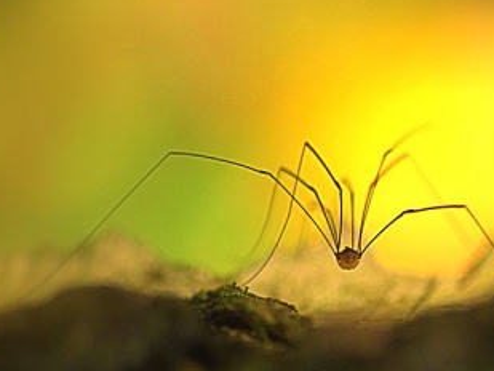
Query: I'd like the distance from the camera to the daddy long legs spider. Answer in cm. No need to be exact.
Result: 26 cm.
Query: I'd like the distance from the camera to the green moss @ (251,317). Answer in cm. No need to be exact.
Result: 24 cm.
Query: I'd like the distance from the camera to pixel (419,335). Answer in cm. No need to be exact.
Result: 24 cm.
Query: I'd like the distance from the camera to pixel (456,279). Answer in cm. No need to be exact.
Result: 25 cm.
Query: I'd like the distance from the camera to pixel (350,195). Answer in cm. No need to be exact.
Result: 26 cm.
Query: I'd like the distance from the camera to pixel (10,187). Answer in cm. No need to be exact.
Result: 25 cm.
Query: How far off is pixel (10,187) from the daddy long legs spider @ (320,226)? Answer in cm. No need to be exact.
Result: 5 cm.
